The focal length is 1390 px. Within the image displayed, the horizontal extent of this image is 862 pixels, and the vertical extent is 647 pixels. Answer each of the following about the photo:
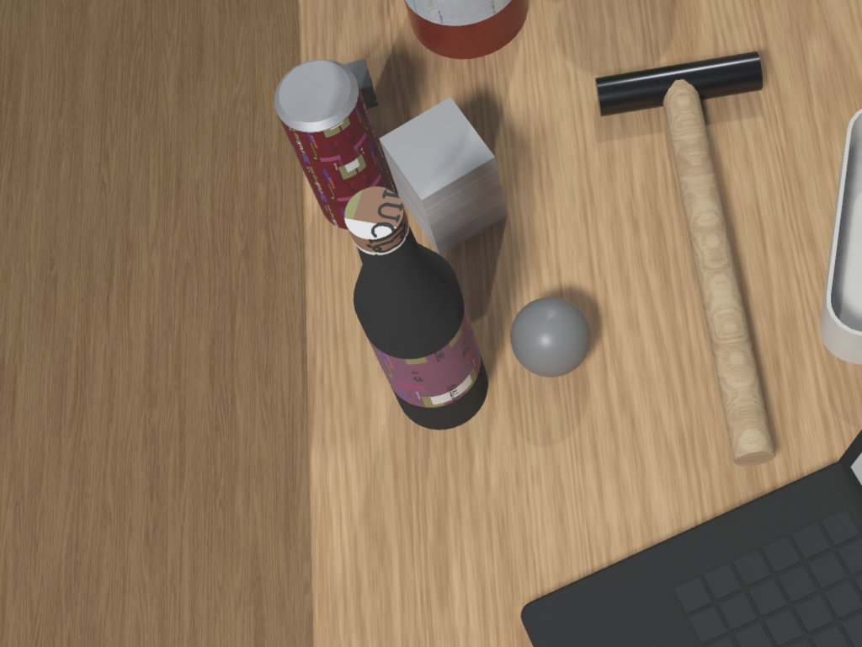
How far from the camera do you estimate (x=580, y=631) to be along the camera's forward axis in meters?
0.810

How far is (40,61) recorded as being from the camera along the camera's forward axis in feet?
6.855

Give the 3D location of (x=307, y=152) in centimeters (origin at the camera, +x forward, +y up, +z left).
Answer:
(86.7, 10.7, 7.7)

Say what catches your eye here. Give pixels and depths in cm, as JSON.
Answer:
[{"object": "can", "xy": [331, 134], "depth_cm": 84.8}, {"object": "block", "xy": [444, 175], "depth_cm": 87.8}]

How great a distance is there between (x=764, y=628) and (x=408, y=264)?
29.6 centimetres

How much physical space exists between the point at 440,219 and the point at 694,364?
0.187m

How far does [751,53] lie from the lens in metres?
0.941

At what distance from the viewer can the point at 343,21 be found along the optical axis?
3.402 feet

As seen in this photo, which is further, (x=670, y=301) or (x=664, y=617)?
(x=670, y=301)

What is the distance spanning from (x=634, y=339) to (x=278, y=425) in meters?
0.951

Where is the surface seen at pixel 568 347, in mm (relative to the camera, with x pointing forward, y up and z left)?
(853, -15, -84)

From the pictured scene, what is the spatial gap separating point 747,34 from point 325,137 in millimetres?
327

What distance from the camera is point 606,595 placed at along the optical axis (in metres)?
0.816

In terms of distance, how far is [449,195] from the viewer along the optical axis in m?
0.886

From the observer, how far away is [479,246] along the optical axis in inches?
37.00

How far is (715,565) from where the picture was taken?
0.813 m

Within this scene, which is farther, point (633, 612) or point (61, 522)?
point (61, 522)

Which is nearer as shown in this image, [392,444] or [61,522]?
[392,444]
